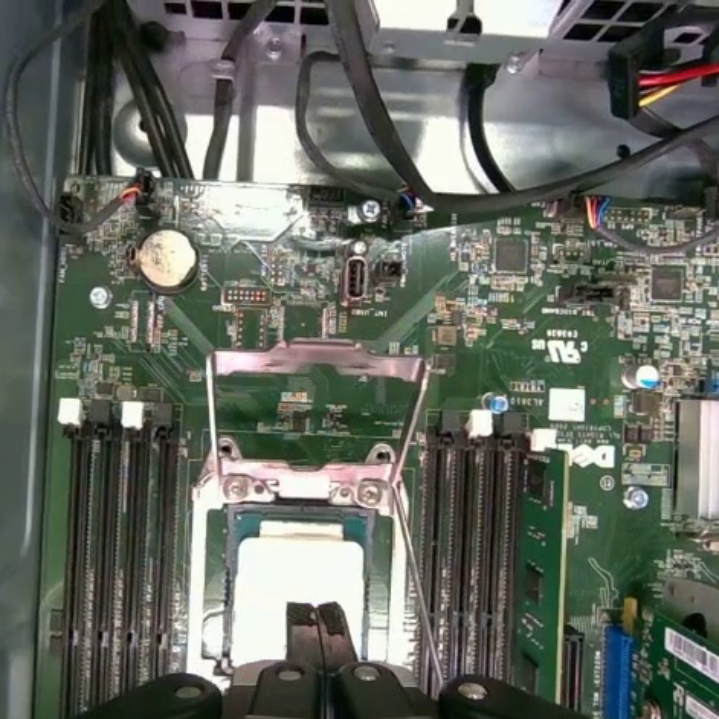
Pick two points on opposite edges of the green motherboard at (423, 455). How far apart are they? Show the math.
Actual size: about 22.5 cm
Opposite edges: (48, 455), (677, 456)
Apparent size = sqrt((677 - 48)^2 + (456 - 455)^2) = 629 px
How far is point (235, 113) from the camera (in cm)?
23.2
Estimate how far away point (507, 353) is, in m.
0.217
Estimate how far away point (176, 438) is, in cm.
21.2
